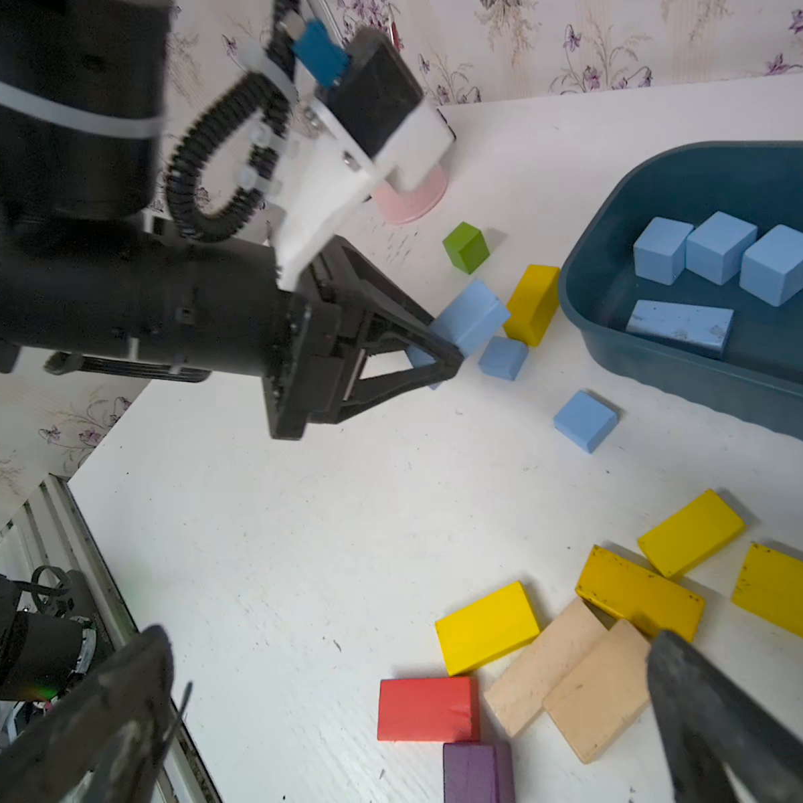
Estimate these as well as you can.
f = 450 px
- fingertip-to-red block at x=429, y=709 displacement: Right: 0.8 cm, down: 18.1 cm, forward: 9.7 cm.
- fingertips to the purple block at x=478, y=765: Right: 3.2 cm, down: 17.0 cm, forward: 6.5 cm.
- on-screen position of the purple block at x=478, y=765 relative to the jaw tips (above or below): Below.
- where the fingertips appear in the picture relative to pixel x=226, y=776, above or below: Above.
